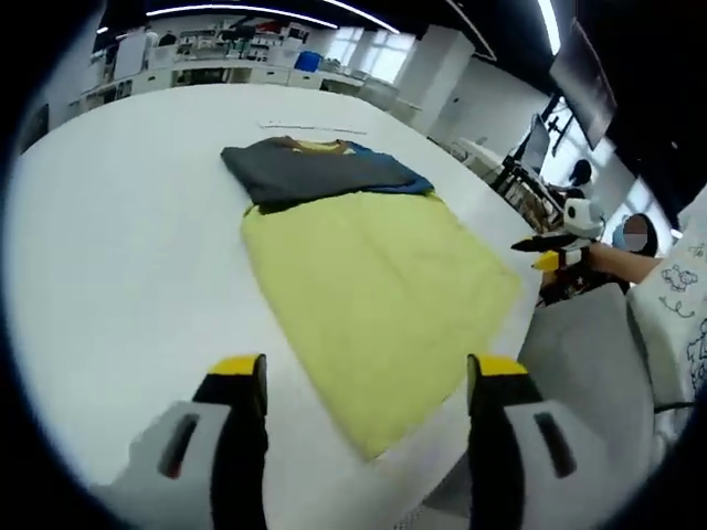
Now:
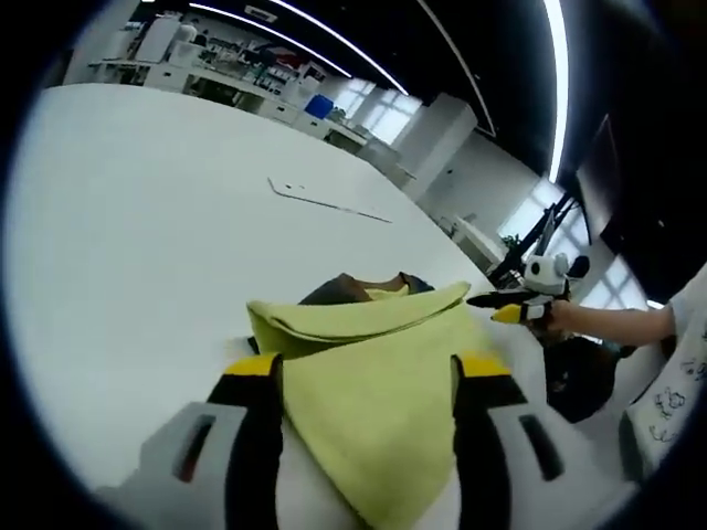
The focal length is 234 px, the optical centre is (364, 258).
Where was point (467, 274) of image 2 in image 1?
[454, 172]
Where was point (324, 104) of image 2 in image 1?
[312, 58]
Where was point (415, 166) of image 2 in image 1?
[419, 98]
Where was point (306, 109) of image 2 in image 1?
[296, 67]
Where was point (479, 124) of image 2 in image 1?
[477, 50]
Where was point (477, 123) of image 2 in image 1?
[475, 49]
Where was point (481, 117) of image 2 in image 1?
[477, 43]
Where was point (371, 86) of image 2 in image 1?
[360, 31]
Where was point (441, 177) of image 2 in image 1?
[448, 106]
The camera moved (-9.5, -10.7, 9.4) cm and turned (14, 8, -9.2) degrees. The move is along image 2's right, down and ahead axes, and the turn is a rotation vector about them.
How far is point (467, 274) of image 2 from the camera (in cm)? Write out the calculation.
Same point in image 1: (454, 172)
Lens distortion: too large to triangulate
Depth by eye ≈ 64.5 cm
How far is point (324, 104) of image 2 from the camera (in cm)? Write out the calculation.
Same point in image 1: (312, 58)
Lens distortion: too large to triangulate
Depth by eye ≈ 213.7 cm
